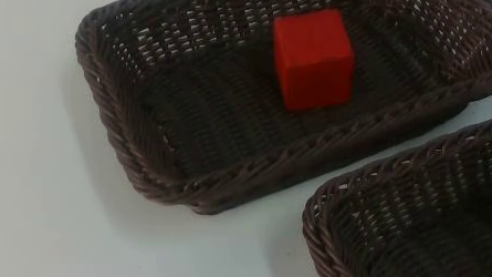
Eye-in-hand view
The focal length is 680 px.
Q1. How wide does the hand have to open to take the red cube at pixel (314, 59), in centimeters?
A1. 5.8 centimeters

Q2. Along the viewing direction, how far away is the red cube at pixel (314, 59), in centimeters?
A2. 47.4 centimeters

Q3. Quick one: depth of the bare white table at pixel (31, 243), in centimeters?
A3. 48.1 centimeters

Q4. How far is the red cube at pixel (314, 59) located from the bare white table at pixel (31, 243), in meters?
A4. 0.237 meters

